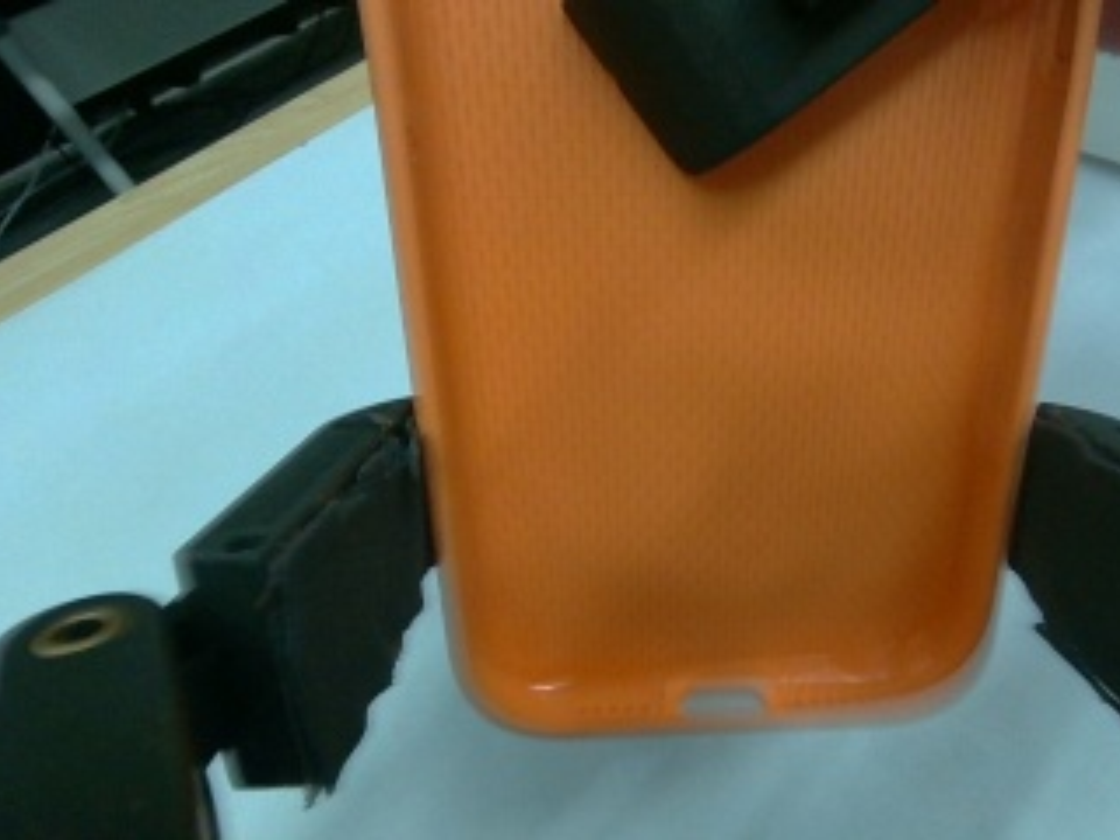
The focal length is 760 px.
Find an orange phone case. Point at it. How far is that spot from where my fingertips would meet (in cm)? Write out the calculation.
Where the fingertips would meet: pixel (719, 471), depth ≈ 11.4 cm
Orange phone case: pixel (729, 348), depth ≈ 9.1 cm
Forward = object depth - fingertip depth = 9.1 - 11.4 = -2.3 cm
Right of the fingertips ≈ -0.1 cm
Down from the fingertips ≈ -1.6 cm
Total distance = √(forward² + right² + down²) = √((-2.3)² + (-0.1)² + (-1.6)²) = 2.8 cm
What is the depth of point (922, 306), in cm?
9.0
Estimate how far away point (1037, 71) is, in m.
0.081
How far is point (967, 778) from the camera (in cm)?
16.9
